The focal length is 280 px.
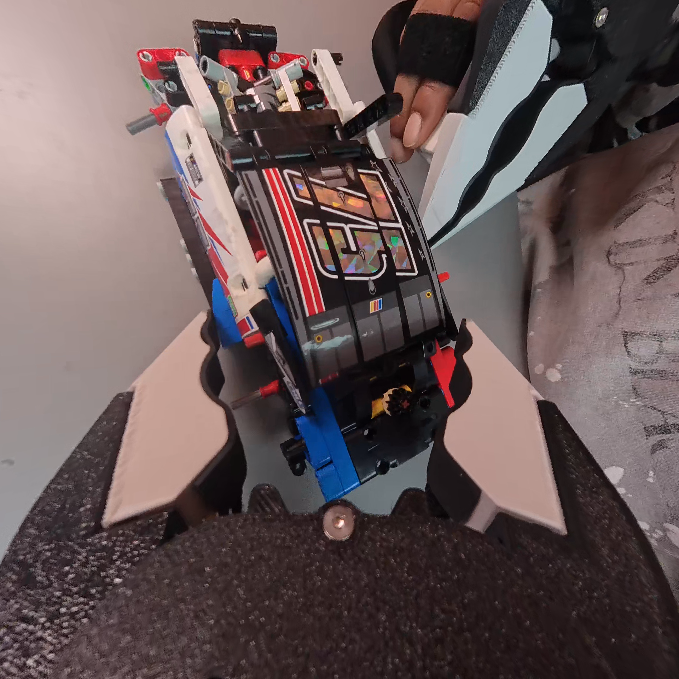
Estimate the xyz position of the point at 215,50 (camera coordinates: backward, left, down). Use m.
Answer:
(-0.144, 0.062, -0.146)

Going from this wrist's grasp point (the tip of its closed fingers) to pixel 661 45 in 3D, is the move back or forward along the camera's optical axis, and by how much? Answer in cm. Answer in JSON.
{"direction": "forward", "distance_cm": 2.5}

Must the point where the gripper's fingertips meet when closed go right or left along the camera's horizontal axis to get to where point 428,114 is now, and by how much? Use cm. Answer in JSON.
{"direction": "right", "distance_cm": 4.5}

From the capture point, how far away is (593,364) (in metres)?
0.194

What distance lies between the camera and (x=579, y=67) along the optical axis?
13.3cm

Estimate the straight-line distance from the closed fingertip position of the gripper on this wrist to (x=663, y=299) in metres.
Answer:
0.191

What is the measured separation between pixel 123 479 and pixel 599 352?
258mm

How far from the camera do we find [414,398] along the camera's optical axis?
0.129 meters

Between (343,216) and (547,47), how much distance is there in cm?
11.4

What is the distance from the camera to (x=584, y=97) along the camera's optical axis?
0.459 feet

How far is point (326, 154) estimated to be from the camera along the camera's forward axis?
0.383 ft

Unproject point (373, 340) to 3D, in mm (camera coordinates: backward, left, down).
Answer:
(-113, -14, 0)

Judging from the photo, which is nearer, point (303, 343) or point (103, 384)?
point (303, 343)

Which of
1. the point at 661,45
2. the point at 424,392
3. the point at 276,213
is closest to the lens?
the point at 276,213

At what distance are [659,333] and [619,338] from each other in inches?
0.68

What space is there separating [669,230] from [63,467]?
0.295 meters

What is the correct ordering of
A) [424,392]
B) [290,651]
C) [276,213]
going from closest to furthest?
1. [290,651]
2. [276,213]
3. [424,392]

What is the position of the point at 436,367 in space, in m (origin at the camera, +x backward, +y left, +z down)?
(-0.131, -0.045, 0.013)

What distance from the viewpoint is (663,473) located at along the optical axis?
0.177 meters

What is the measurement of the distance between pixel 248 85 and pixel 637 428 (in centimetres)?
30.1

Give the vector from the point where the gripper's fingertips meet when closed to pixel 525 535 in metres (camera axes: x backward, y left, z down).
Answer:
(0.099, -0.035, 0.051)

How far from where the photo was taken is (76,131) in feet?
0.470

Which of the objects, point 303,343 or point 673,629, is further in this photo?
point 303,343

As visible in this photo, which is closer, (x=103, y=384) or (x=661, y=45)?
(x=103, y=384)

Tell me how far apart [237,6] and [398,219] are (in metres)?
0.194

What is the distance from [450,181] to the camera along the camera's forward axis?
0.475 ft

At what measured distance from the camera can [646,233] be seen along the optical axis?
17.7 centimetres
